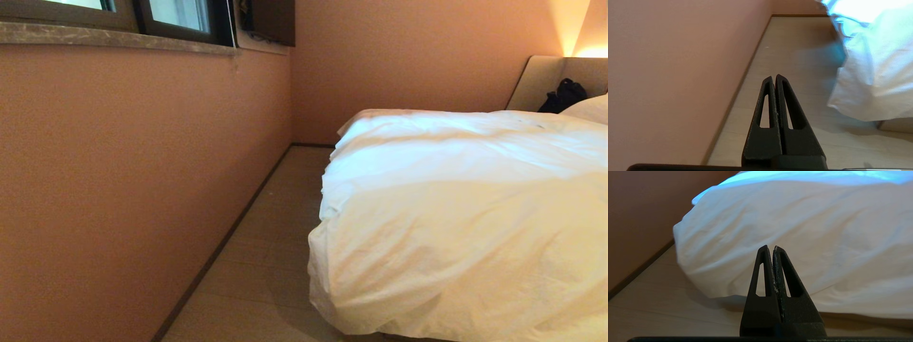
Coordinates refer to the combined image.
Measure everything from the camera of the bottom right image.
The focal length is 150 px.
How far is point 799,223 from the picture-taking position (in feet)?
1.51

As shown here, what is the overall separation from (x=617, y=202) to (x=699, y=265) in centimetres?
82.3

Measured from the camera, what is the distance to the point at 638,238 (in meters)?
1.06

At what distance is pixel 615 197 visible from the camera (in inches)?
35.48

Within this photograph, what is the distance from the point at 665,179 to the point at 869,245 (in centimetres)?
151.0

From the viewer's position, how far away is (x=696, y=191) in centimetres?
171.7

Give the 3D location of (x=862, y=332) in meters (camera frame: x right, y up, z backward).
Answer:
(0.482, -0.371, -0.730)

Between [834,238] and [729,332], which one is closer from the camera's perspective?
[834,238]

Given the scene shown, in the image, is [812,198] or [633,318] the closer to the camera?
[812,198]

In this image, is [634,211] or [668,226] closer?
[634,211]

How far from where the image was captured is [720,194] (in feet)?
1.87

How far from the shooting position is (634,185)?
1.01 meters

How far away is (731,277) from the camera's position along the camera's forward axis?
534 millimetres

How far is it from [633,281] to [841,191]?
1304mm

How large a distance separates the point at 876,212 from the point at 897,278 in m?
0.20

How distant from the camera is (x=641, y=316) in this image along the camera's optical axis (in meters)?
0.82

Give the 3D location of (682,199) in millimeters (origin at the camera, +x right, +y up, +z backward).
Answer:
(-777, 553, -1499)
